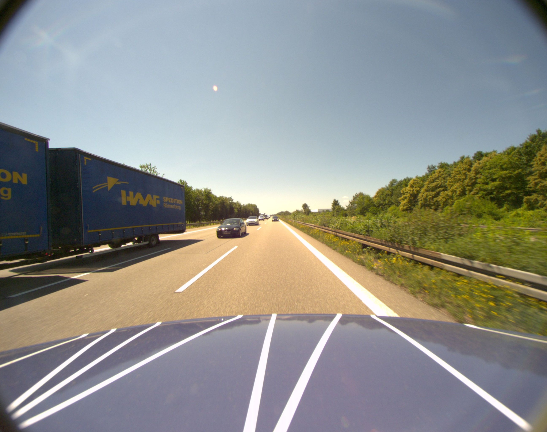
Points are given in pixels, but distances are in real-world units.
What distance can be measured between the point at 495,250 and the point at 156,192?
13.3 meters

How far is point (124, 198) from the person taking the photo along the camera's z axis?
8.45 meters

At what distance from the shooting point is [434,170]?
161ft

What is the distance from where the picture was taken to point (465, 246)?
4.31 meters

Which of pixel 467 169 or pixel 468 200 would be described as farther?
pixel 467 169

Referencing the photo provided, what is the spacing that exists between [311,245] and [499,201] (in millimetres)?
42878

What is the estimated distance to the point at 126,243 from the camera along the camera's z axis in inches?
372

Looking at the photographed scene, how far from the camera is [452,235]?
4500 millimetres

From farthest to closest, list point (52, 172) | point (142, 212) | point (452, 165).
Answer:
1. point (452, 165)
2. point (142, 212)
3. point (52, 172)

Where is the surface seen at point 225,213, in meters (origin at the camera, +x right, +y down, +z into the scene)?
(-16.48, -1.67, 64.57)

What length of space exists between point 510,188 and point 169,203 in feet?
154

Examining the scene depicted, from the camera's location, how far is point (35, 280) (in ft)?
18.5

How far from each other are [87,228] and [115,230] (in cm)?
116

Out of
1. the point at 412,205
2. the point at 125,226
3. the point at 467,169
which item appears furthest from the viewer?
the point at 412,205

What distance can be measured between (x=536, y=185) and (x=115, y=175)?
45171 millimetres

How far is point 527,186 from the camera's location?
27321 mm

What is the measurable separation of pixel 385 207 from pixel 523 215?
3647 cm

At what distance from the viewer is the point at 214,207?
56016 millimetres

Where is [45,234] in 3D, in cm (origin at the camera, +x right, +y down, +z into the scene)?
(-651, 46, 545)

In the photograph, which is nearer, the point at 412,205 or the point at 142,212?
the point at 142,212

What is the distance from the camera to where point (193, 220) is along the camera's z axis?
4447cm

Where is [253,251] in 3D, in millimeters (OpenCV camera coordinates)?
(-974, 1542, 8862)

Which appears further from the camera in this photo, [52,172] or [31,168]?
[52,172]
